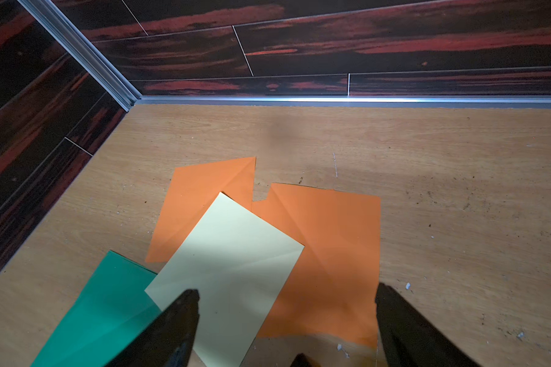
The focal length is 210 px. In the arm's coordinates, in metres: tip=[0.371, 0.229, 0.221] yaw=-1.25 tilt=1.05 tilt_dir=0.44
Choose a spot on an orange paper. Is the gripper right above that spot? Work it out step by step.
Orange paper: pixel (331, 254)
Going straight down, the gripper lands at: (317, 316)
Error right in the picture ≈ 0.028 m
Error up in the picture ≈ 0.074 m
Picture right, in the arm's axes = (cos(yaw), sin(yaw)) = (cos(-1.25), sin(-1.25)) = (0.315, -0.949)
Picture up, in the arm's axes = (-sin(yaw), cos(yaw)) = (0.949, 0.315)
Move = error right × picture right + error up × picture up = 0.028 × (0.315, -0.949) + 0.074 × (0.949, 0.315) = (0.079, -0.003) m
Goal = tip + move = (0.371, 0.229) + (0.079, -0.003) = (0.450, 0.226) m
Distance to move = √(0.079² + (-0.003)²) = 0.079 m
Lined up (within 0.02 m)? 0.079 ≥ 0.02, so no
